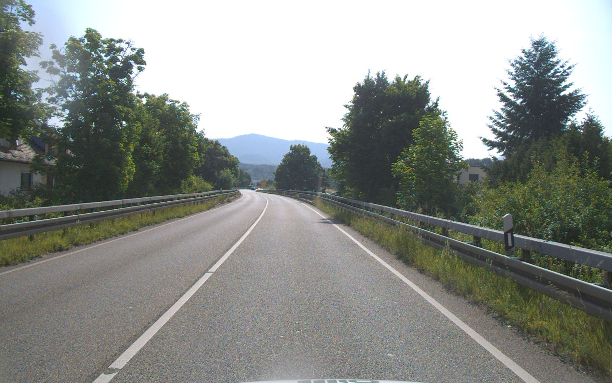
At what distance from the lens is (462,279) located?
26.4 feet

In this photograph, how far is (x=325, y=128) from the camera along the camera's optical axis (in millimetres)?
30184

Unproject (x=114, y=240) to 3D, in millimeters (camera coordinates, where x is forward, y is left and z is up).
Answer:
(15016, 5737, -1436)

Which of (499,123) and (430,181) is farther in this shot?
(499,123)

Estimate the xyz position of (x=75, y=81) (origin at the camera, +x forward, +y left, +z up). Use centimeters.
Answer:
(2191, 1002, 434)

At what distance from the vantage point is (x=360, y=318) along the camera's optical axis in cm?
620

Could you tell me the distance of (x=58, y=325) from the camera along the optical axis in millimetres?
5716

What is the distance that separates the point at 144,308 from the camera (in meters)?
6.51

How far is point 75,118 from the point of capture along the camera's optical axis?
21244 millimetres

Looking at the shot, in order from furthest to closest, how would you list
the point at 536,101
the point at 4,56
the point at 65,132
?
the point at 536,101
the point at 65,132
the point at 4,56

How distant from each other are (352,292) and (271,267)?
2.73m

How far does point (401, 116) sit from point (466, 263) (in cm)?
1853

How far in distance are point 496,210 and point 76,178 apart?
16895 millimetres

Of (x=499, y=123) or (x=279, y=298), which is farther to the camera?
(x=499, y=123)

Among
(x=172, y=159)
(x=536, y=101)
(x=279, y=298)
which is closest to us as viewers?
(x=279, y=298)

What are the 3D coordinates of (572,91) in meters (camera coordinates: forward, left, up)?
(41.28, -21.01, 7.37)

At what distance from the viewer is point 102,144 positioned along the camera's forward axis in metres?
22.0

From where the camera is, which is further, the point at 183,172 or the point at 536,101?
the point at 536,101

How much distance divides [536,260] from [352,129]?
22.1 m

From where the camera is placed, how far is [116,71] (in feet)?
77.2

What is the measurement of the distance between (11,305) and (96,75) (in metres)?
17.8

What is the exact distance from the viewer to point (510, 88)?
42736 millimetres

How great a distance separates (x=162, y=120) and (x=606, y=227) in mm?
29541
